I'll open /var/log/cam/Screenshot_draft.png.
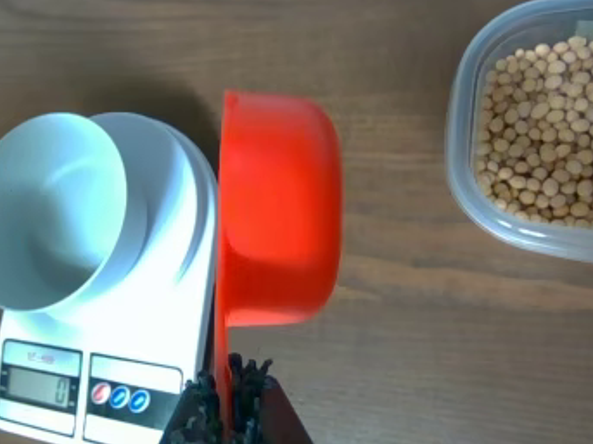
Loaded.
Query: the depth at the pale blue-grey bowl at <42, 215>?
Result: Roughly 0.355m.
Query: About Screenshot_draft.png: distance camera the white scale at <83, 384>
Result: Roughly 0.342m.
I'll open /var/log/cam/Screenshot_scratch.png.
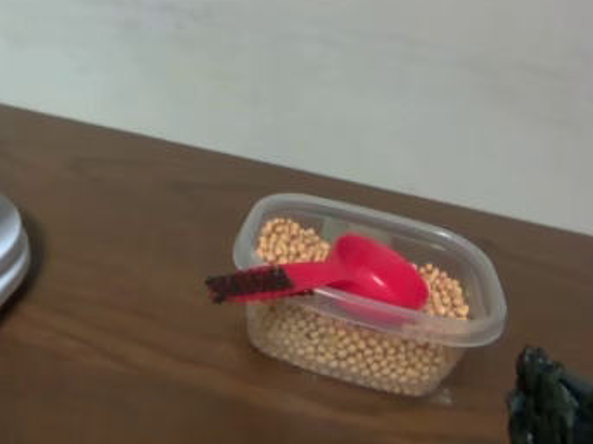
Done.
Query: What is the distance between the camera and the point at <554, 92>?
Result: Roughly 0.568m.
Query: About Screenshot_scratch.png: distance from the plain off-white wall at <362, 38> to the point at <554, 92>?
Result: Roughly 0.187m.
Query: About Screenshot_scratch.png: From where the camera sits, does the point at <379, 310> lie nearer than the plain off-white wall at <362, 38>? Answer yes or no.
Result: Yes.
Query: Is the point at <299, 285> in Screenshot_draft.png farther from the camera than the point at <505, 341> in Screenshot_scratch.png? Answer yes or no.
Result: No.
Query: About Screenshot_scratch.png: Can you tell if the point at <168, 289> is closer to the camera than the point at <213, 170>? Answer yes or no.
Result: Yes.
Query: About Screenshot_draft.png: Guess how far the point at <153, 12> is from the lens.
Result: Roughly 0.426m.
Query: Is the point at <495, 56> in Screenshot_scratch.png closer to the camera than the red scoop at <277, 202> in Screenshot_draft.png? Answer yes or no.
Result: No.
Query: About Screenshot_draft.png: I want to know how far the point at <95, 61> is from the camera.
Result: Roughly 0.429m.
